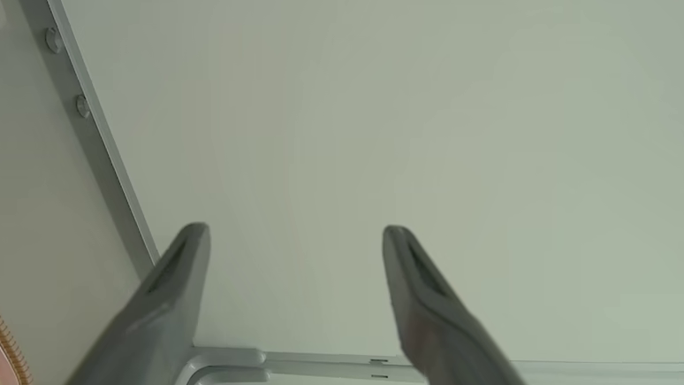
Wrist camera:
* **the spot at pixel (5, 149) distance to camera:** 0.530 m.
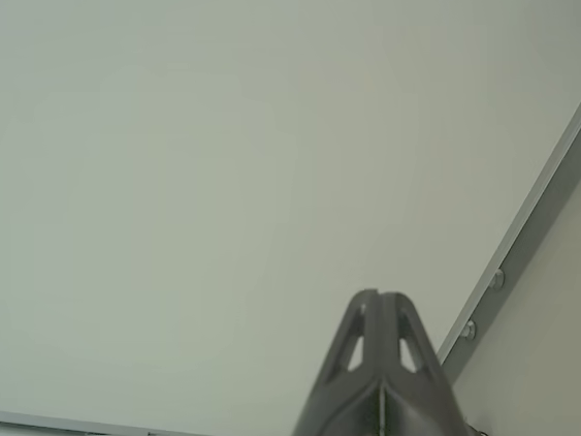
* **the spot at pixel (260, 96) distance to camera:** 0.618 m.
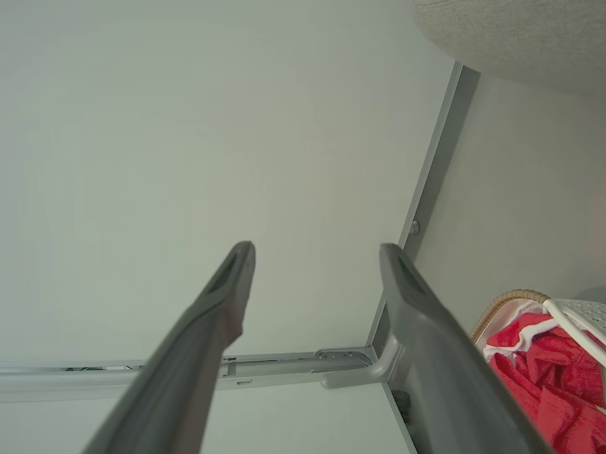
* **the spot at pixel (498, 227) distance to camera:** 0.584 m.
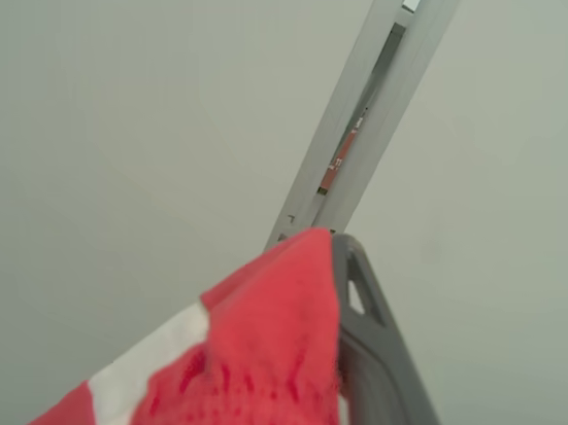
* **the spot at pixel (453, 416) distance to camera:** 0.765 m.
